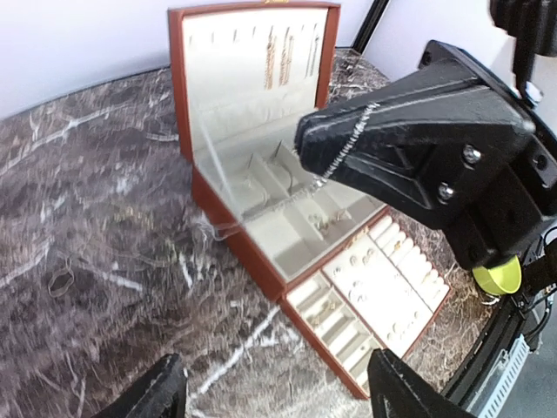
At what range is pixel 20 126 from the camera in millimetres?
360

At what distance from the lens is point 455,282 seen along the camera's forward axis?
0.405 meters

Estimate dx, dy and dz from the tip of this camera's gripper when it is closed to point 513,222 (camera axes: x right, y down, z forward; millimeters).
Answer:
(95, -49, 1)

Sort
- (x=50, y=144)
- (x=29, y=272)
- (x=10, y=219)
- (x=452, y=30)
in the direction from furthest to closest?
(x=452, y=30) → (x=50, y=144) → (x=10, y=219) → (x=29, y=272)

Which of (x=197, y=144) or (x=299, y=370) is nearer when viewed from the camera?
(x=299, y=370)

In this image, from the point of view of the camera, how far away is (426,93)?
0.090 m

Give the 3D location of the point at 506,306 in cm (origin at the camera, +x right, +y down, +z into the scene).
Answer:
(42.5, 17.4, 40.5)

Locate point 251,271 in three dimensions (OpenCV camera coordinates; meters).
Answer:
(-0.021, 0.068, 0.327)

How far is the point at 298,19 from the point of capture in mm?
317

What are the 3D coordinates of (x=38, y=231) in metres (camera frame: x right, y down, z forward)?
(-0.288, 0.026, 0.293)

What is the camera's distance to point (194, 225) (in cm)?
35.5

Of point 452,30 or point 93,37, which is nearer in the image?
point 93,37

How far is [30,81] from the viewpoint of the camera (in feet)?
1.212

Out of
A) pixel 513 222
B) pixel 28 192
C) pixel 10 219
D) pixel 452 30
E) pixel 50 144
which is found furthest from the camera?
pixel 452 30

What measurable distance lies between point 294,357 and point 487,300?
14.21 inches

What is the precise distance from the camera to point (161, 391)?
6.8 cm

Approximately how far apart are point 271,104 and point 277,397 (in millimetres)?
354

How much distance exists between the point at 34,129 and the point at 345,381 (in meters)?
0.571

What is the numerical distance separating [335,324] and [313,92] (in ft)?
1.061

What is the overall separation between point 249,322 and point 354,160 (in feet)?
0.832

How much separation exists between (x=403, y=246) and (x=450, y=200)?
0.305 metres

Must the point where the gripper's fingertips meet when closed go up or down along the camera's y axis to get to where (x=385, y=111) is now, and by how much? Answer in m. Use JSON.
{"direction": "up", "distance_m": 0.087}

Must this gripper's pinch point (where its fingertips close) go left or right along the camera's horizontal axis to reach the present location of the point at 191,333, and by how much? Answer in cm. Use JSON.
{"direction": "left", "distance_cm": 8.5}

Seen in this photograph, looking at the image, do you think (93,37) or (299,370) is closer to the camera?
(299,370)

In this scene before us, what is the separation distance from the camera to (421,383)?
66mm

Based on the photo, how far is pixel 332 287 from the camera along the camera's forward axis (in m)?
0.331

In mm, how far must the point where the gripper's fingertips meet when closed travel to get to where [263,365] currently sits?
223
